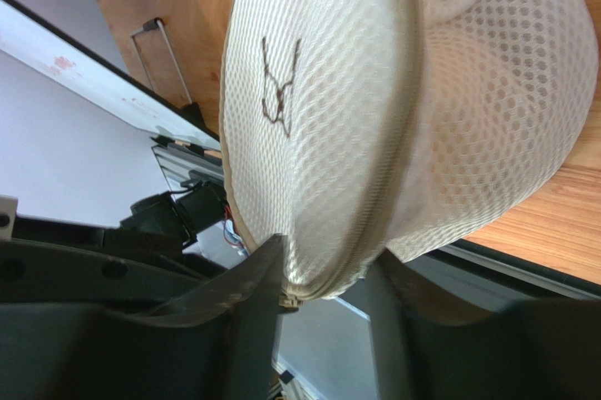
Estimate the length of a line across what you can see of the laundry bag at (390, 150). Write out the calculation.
Actual span ~ 16.2 cm
Edges: (222, 150), (571, 150)
Apparent span = 571 - 222 = 349 px
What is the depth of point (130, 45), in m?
0.576
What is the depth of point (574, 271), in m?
0.201
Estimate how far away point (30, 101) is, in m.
0.623
